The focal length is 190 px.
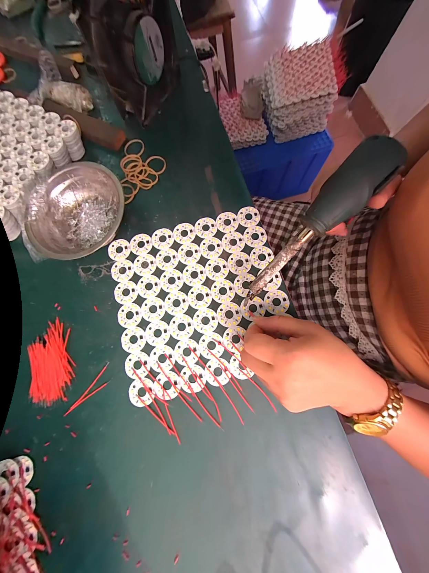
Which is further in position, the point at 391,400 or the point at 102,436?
the point at 102,436

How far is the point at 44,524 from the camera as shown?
205mm

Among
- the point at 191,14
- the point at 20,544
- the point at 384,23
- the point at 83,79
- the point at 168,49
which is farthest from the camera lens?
the point at 384,23

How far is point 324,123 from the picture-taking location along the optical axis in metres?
0.822

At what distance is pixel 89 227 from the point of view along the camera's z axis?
0.272 metres

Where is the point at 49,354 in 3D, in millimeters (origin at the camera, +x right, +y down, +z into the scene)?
(-201, 83, 237)

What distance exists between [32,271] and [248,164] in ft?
2.854

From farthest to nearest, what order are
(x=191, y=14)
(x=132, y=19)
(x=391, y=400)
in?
(x=191, y=14) > (x=132, y=19) > (x=391, y=400)

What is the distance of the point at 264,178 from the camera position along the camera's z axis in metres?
0.930

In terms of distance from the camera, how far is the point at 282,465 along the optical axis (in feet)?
0.685

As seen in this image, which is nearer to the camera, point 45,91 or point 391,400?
point 391,400

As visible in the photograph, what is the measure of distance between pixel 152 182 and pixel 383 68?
1.465 meters

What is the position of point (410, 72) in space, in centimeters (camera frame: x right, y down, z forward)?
(93.4, -102.0, 92.8)

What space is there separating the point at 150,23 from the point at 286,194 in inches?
39.02

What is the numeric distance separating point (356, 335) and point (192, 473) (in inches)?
10.62

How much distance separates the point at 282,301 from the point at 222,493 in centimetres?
21.9

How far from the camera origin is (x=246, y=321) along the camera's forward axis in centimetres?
24.2

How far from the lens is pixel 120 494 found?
209mm

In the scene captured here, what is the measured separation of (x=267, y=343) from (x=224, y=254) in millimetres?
130

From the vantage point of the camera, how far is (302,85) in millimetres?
712

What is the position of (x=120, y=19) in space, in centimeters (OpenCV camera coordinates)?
(-11.5, -32.8, 23.9)

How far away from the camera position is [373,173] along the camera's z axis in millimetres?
164

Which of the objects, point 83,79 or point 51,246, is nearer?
point 51,246
